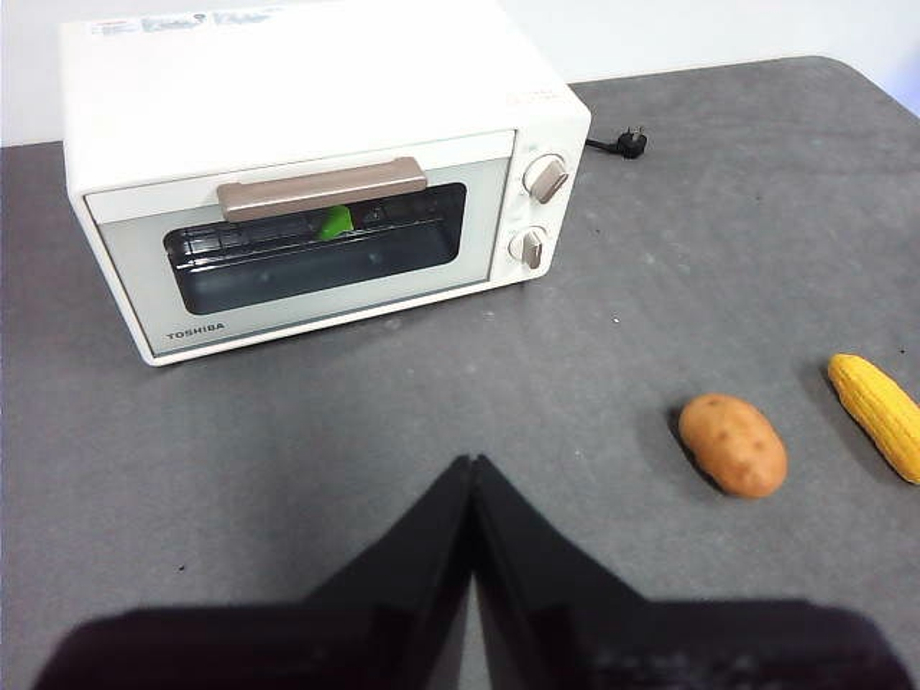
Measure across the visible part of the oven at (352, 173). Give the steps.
Real span ≈ 35.7 cm
Edge pixels: (69, 199), (583, 152)
Span in pixels = √((583 − 69)² + (199 − 152)²) = 516 px
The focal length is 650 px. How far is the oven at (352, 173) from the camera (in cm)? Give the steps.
Depth = focal length × real span ÷ span in pixels = 650 × 35.7 ÷ 516 = 45.0 cm
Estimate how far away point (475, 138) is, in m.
0.47
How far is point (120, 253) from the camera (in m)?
0.43
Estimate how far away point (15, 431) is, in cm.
50.8
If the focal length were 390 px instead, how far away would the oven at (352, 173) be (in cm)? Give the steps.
Depth = focal length × real span ÷ span in pixels = 390 × 35.7 ÷ 516 = 27.0 cm
